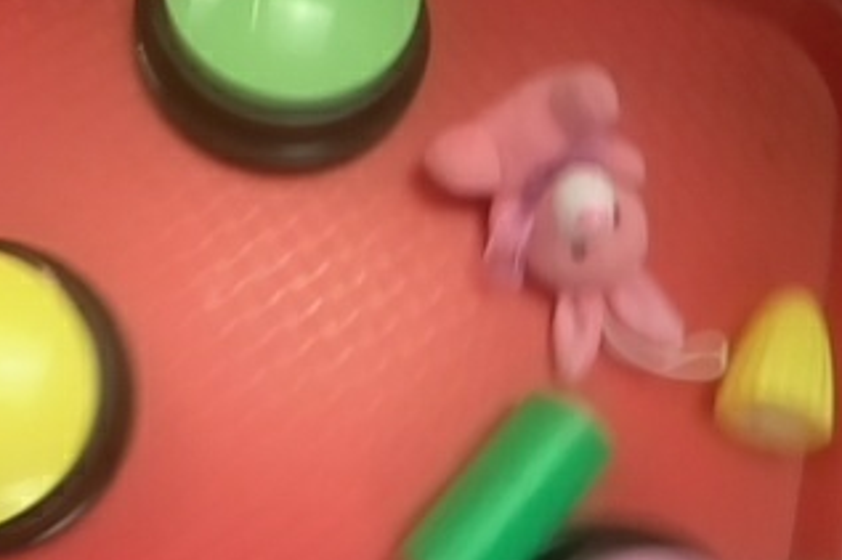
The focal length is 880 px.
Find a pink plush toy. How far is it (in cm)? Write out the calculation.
Position in the image: (556, 165)
Edges: (506, 95), (622, 360)
Size in the image = sqrt((622 - 506)^2 + (360 - 95)^2) = 289 px
Actual size: about 8.6 cm
Depth = focal length * actual size / size in the image = 880 * 8.6 / 289 = 26.2 cm
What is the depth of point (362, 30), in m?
0.24
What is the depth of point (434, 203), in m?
0.27
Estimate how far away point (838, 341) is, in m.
0.28
